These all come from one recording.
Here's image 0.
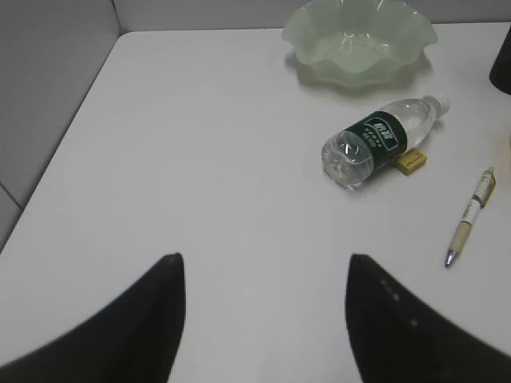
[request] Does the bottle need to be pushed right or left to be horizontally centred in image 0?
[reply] left
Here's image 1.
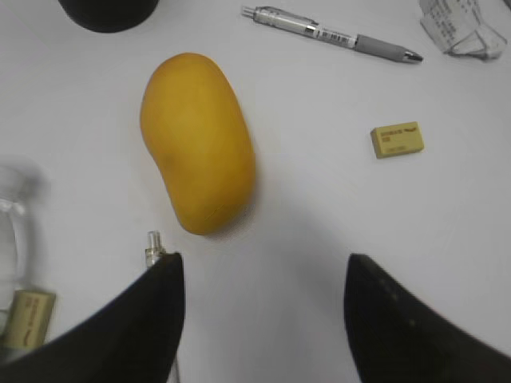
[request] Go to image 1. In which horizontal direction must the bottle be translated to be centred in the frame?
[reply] right
